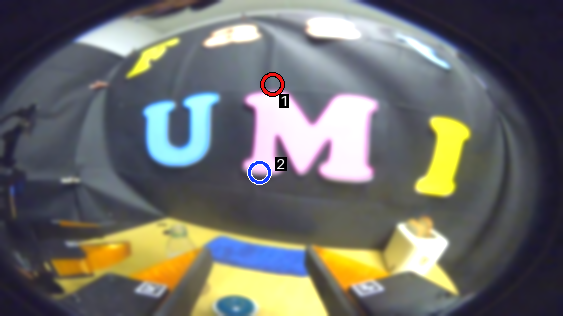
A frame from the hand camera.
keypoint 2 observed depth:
504 millimeters
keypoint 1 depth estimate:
476 millimeters
